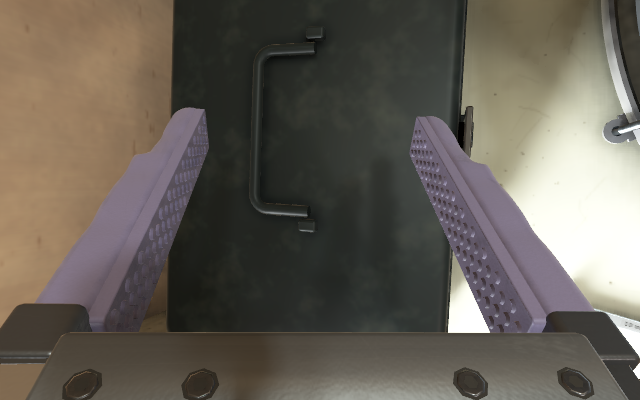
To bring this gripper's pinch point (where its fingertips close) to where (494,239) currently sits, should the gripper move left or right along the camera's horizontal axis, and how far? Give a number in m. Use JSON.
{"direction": "right", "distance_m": 0.046}

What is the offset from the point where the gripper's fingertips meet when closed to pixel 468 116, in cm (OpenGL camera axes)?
(8.9, 2.1, -7.5)

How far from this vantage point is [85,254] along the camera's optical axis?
0.089m

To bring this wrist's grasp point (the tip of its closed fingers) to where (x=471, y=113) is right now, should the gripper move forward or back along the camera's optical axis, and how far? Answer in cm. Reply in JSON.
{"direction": "forward", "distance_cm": 7.5}

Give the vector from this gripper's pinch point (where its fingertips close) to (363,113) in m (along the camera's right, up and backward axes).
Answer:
(0.031, 0.027, -0.096)

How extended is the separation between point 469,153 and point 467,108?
0.085ft

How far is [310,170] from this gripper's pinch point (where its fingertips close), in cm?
10.8

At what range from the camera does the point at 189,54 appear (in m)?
0.297

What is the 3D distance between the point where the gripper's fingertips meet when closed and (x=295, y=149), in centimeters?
11.1

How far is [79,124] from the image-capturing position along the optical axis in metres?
0.307

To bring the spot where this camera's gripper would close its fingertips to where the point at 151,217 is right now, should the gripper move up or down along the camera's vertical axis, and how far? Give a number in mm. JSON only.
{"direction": "down", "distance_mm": 31}

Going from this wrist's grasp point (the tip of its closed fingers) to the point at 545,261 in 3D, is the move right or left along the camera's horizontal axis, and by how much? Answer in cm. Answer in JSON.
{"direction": "right", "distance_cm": 5.5}

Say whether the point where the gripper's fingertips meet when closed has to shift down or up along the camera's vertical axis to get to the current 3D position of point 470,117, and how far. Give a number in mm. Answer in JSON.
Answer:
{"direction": "up", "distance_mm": 21}

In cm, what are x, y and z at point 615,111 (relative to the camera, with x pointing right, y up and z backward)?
(23.9, 7.1, -33.8)

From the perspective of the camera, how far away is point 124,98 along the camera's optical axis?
1.142 ft

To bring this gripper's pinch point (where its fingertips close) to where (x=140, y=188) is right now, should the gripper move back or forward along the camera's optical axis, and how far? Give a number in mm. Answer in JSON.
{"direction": "back", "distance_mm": 56}

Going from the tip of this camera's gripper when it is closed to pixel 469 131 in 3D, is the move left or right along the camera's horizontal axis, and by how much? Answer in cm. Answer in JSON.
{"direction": "right", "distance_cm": 9.0}

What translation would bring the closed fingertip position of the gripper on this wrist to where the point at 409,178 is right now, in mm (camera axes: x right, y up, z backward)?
(58, -14, -89)
